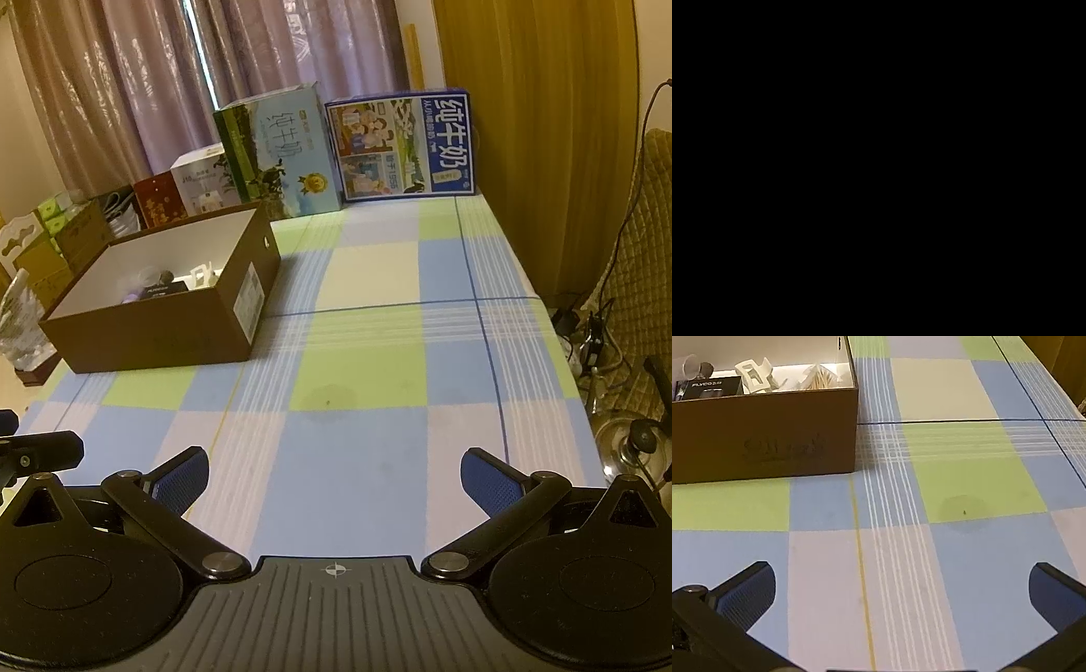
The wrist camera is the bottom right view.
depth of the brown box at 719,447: 389 mm.
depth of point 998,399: 576 mm.
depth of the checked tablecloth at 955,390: 582 mm.
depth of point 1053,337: 939 mm.
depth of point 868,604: 345 mm.
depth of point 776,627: 323 mm.
